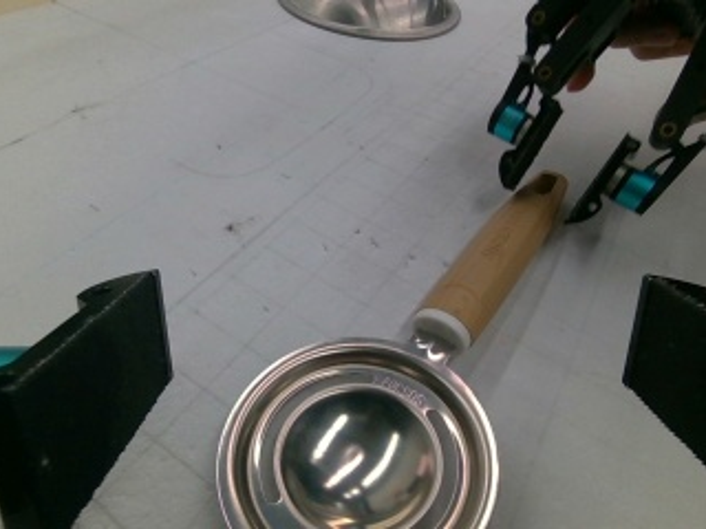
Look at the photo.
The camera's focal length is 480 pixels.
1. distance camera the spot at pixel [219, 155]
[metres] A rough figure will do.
0.23
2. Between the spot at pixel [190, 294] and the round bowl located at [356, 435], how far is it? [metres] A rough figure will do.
0.08
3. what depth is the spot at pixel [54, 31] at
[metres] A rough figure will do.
0.29
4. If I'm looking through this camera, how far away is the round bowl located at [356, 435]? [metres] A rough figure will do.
0.14
